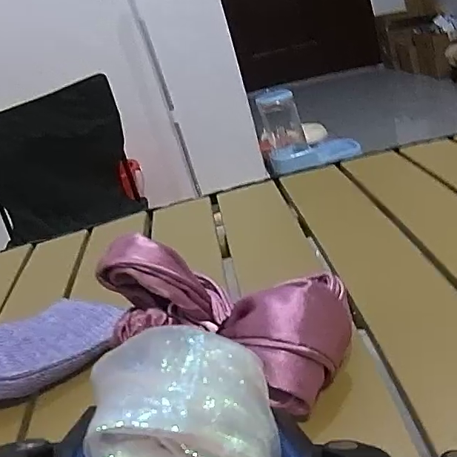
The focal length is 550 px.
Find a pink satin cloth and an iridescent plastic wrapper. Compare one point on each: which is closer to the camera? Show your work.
Pink satin cloth: at (298, 329), depth ≈ 21.6 cm
Iridescent plastic wrapper: at (184, 446), depth ≈ 10.5 cm
Compare the depths: 10.5 < 21.6
Answer: iridescent plastic wrapper
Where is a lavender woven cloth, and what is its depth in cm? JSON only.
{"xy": [7, 362], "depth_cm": 28.4}
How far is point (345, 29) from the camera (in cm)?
355.1
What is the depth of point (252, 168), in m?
1.698
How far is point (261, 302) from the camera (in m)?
0.223
